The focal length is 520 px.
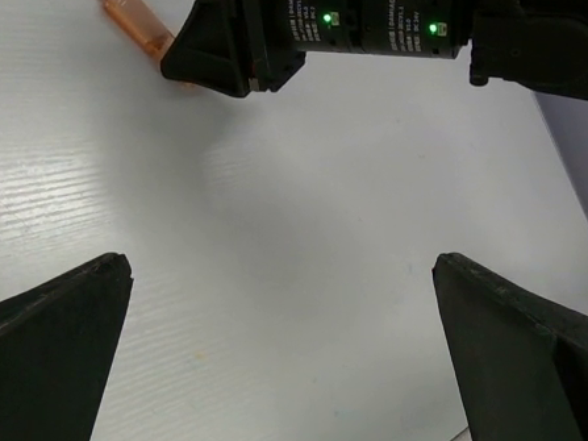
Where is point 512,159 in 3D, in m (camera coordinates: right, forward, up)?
(0.264, 0.614, 0.073)

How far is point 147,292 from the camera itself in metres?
0.317

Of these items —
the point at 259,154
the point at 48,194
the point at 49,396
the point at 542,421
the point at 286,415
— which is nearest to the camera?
the point at 542,421

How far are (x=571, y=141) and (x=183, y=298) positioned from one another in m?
0.639

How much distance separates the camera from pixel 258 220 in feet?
1.246

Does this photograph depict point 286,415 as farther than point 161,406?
Yes

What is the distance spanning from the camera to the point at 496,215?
55.8 centimetres

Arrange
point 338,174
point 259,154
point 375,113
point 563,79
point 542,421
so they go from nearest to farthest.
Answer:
point 542,421 → point 563,79 → point 259,154 → point 338,174 → point 375,113

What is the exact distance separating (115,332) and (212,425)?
198 mm

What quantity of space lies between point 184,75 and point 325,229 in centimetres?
15.9

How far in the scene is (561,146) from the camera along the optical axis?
742 millimetres

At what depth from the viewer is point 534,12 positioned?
22.9 centimetres

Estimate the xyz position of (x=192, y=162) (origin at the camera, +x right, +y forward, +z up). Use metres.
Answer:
(-0.071, 0.362, 0.041)

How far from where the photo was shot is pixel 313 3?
0.271 metres

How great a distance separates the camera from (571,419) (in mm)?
76

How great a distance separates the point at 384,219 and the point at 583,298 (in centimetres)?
32.2

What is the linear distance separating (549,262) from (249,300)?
0.402 metres

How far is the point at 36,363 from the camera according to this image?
0.101 m

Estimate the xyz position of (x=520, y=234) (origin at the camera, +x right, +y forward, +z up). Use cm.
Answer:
(25.5, 57.4, -1.6)

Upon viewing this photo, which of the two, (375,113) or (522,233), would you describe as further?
(522,233)

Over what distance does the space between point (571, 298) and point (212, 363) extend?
0.461m

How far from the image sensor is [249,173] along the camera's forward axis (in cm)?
38.8

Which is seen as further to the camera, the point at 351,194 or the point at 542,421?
the point at 351,194
